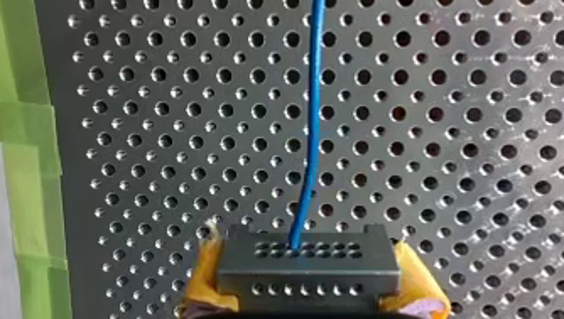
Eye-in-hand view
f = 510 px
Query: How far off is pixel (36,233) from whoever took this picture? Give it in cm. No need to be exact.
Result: Approx. 35 cm
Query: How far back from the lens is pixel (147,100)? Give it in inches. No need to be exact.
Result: Approx. 12 in
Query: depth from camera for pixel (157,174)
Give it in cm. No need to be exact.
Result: Approx. 32 cm
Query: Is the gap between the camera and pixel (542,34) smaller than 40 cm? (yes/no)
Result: Yes
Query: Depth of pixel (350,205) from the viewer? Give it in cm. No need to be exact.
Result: Approx. 30 cm
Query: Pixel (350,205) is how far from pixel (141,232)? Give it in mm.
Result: Approx. 141 mm
